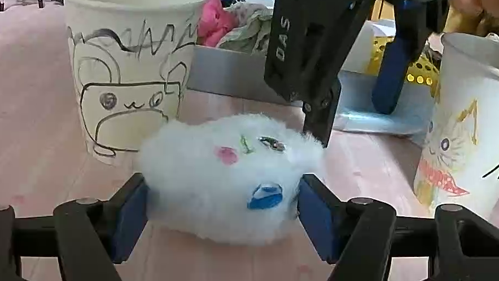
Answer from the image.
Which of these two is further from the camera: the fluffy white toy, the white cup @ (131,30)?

the white cup

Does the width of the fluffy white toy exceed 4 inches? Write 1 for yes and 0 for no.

0

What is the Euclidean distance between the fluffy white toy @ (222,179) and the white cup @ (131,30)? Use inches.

3.0 inches

